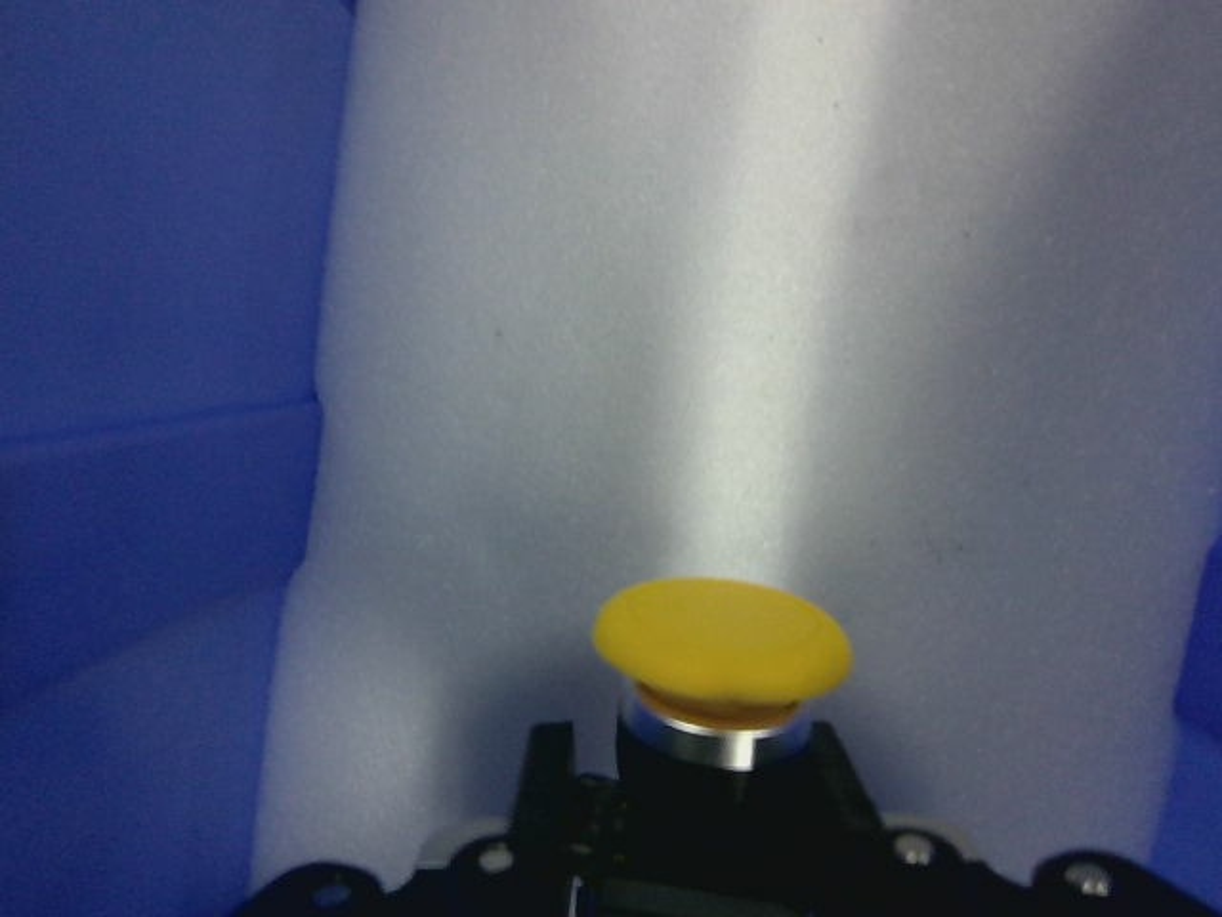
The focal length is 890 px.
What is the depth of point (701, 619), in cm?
15.2
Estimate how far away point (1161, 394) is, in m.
0.165
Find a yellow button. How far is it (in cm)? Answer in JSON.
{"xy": [718, 648], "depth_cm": 14.3}
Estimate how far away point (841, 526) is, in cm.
17.1
